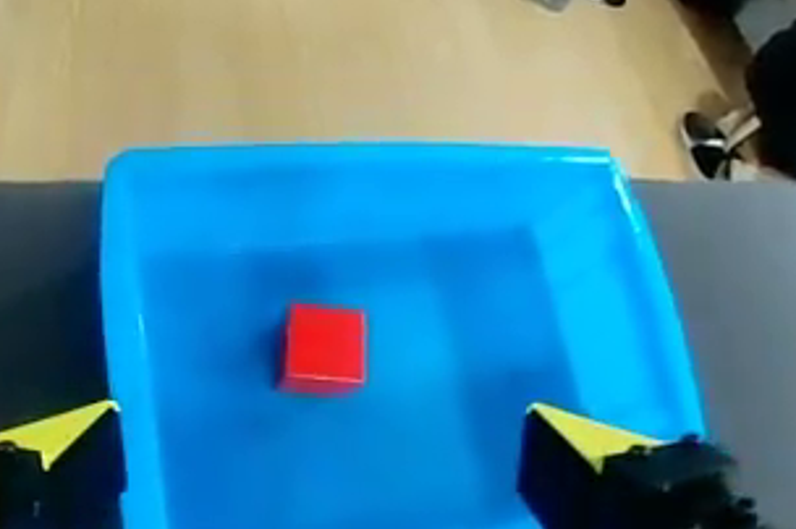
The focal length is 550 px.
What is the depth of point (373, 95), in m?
1.303
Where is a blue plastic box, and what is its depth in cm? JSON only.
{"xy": [349, 171], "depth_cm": 20.1}
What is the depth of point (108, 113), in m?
1.105
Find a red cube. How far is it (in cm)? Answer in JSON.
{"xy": [320, 344], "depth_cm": 20.3}
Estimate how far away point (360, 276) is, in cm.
25.2
